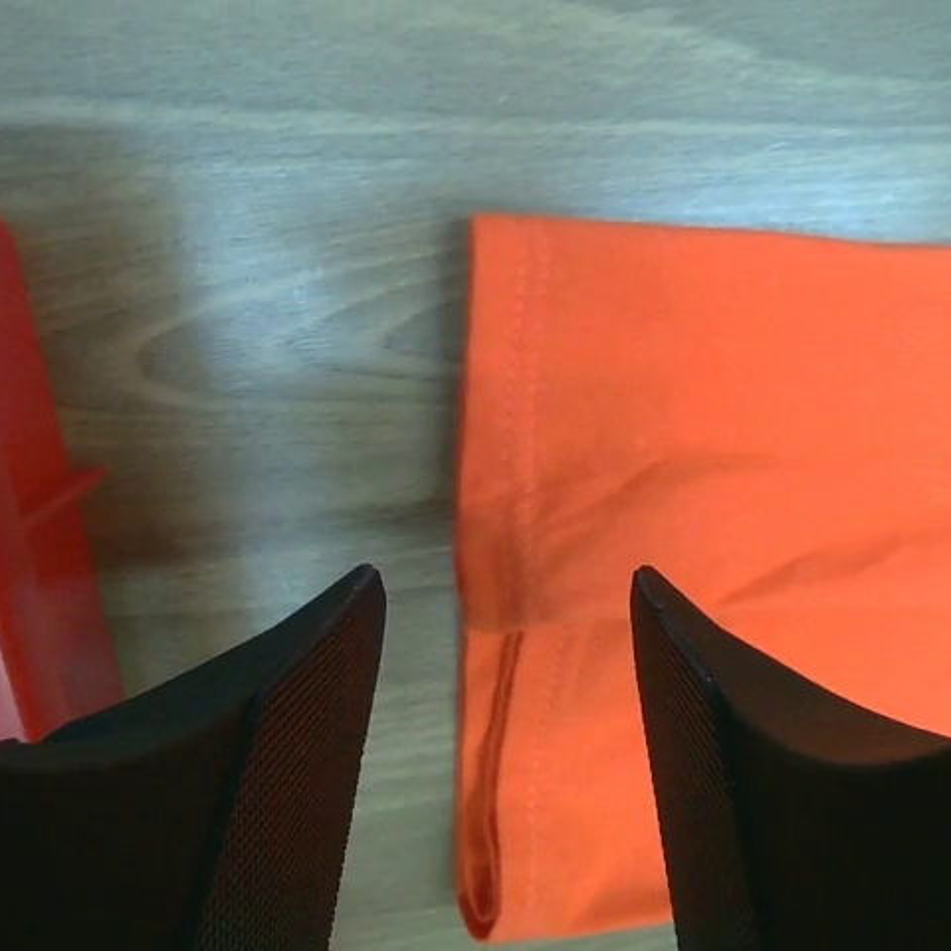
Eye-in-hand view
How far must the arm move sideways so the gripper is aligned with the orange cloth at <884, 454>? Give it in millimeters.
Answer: Right by 105 millimeters
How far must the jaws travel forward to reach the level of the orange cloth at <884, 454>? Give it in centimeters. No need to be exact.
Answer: 7 centimeters
